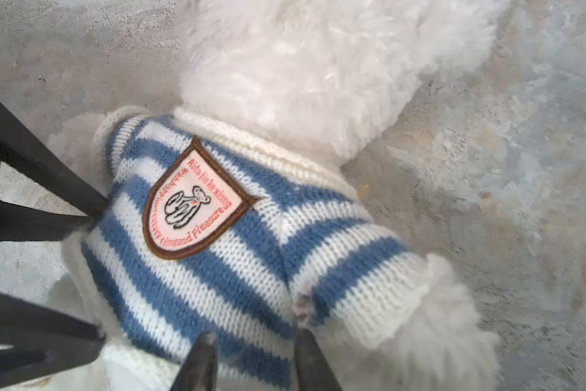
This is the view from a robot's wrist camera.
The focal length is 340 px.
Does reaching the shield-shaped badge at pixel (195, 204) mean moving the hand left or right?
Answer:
Left.
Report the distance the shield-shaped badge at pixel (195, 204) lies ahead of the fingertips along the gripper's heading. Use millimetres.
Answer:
38 millimetres.
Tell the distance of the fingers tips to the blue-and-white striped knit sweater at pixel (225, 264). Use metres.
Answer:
0.024 metres.
